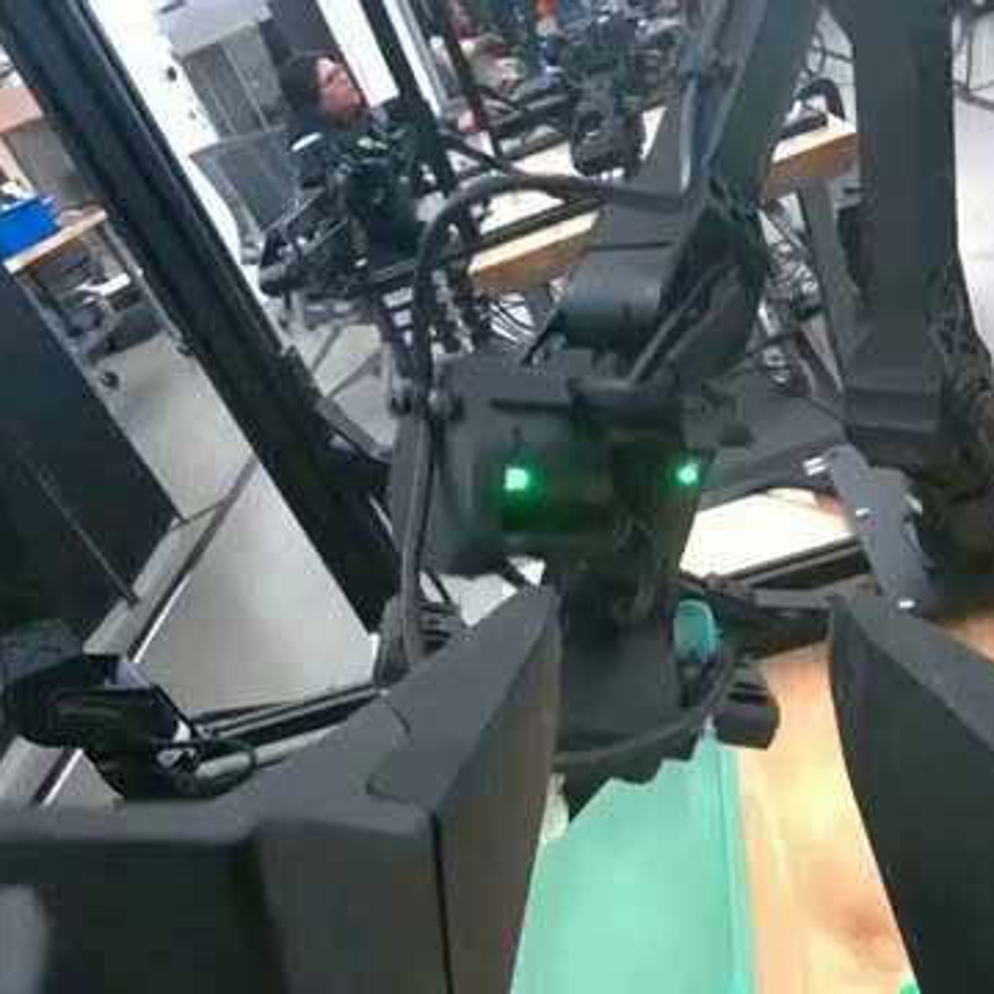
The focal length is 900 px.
Under 9 inches from my fingertips to the teal tray at [641, 920]? Reply YES or NO. Answer: NO
